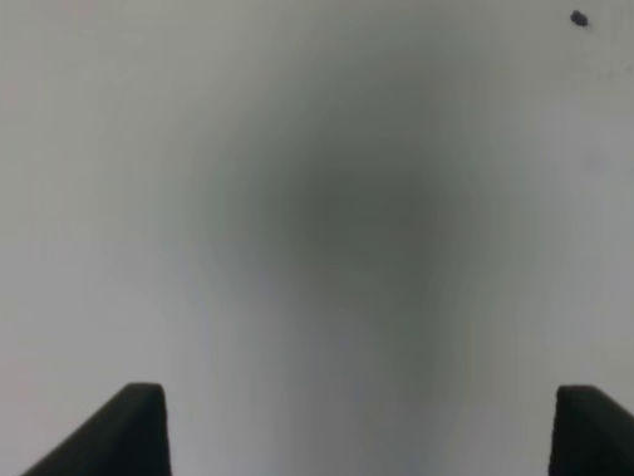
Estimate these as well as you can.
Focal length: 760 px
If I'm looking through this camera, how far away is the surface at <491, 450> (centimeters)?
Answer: approx. 34.0 cm
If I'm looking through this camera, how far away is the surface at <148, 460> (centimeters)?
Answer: approx. 9.6 cm
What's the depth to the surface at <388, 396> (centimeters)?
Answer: approx. 34.5 cm
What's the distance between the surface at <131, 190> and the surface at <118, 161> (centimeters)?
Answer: approx. 1.5 cm
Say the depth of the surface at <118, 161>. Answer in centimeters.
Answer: approx. 35.3 cm
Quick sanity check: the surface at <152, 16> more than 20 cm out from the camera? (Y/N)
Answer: Y
